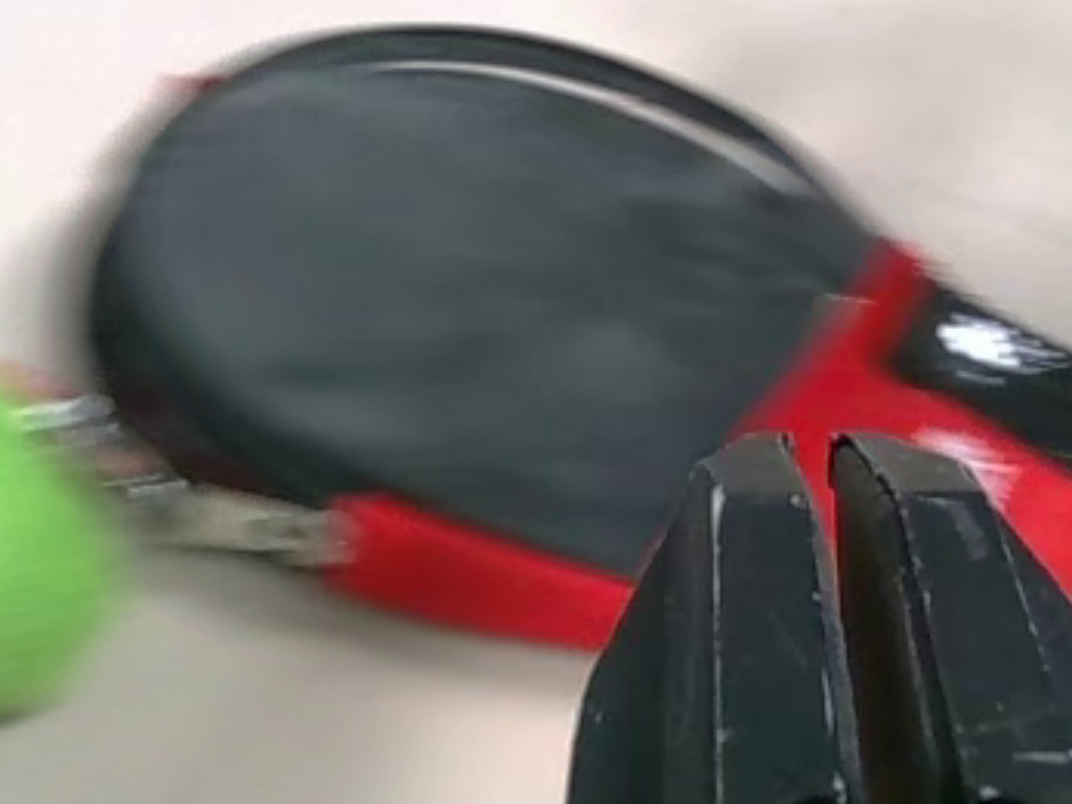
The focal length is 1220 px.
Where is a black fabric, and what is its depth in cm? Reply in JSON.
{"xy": [409, 270], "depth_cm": 26.6}
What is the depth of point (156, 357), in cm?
22.2
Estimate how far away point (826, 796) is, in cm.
6.1
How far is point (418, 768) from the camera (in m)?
0.196
